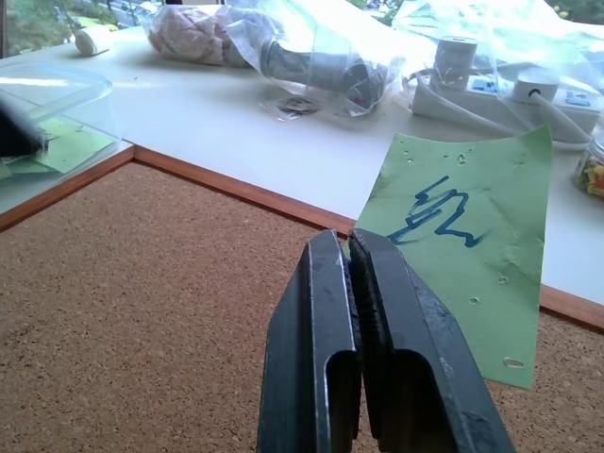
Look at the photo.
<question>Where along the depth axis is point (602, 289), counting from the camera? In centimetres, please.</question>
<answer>21.7 centimetres</answer>
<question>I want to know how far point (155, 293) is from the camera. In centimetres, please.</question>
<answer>21.3 centimetres</answer>
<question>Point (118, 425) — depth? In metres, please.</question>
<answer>0.156 metres</answer>
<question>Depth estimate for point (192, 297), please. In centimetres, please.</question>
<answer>20.9 centimetres</answer>
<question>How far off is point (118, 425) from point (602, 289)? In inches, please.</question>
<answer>10.6 inches</answer>
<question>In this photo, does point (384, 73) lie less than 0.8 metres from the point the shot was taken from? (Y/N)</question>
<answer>Y</answer>
